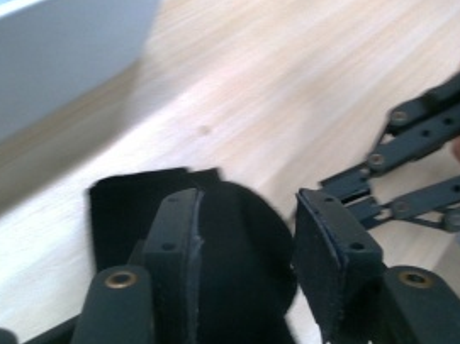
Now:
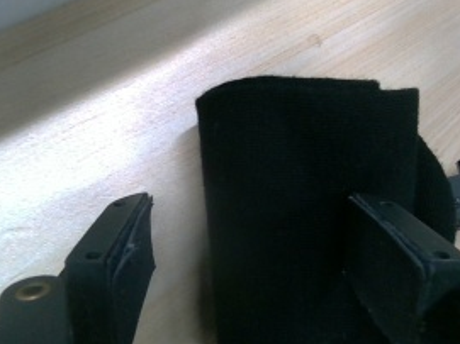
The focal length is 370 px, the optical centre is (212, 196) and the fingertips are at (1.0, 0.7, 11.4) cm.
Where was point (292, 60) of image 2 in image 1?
[187, 147]
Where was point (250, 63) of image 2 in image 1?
[155, 155]
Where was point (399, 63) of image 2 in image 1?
[273, 137]
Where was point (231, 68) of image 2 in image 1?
[140, 160]
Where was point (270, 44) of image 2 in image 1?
[170, 138]
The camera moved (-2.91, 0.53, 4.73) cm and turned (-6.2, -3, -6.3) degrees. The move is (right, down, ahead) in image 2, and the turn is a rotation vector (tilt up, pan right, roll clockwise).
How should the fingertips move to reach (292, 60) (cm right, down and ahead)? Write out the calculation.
In image 1: (187, 147)
Lens distortion: small
With the camera's turn undone = (187, 147) rotated by (6.2, 3, 6.3) degrees = (214, 104)
Shift in x = 214 - 292 = -78 px
Pixels from centre = 214 - 212 = 2 px
Depth = (focal length * move right - pixels from centre * move ahead) / shift = (370 * (-2.91) - 2 * 4.73) / (-78) = (-1076.7 - 9.46) / (-78) = -1086.16 / (-78) = 13.9 cm
Right of the camera = (x - centre x) * depth / focal length = (292 - 212) * 13.9 / 370 = 3.0 cm
Down from the camera = (y - centre y) * depth / focal length = (60 - 196) * 13.9 / 370 = -5.1 cm
From the fingertips = (right, down, depth) - fingertips = (3.0, -5.1, 13.9) - (1.0, 0.7, 11.4) = (2.0, -5.8, 2.5) cm
Between the fingers? no
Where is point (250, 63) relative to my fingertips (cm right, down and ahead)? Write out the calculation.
In image 1: (155, 155)
Lens distortion: small
With the camera's turn undone = (155, 155) rotated by (6.2, 3, 6.3) degrees = (181, 109)
Shift in x = 181 - 250 = -69 px
Pixels from centre = 181 - 212 = -31 px
Depth = (focal length * move right - pixels from centre * move ahead) / shift = (370 * (-2.91) - (-31) * 4.73) / (-69) = (-1076.7 - (-146.63)) / (-69) = -930.07 / (-69) = 13.5 cm
Right of the camera = (x - centre x) * depth / focal length = (250 - 212) * 13.5 / 370 = 1.4 cm
Down from the camera = (y - centre y) * depth / focal length = (63 - 196) * 13.5 / 370 = -4.9 cm
From the fingertips = (right, down, depth) - fingertips = (1.4, -4.9, 13.5) - (1.0, 0.7, 11.4) = (0.4, -5.6, 2.1) cm
Between the fingers? no
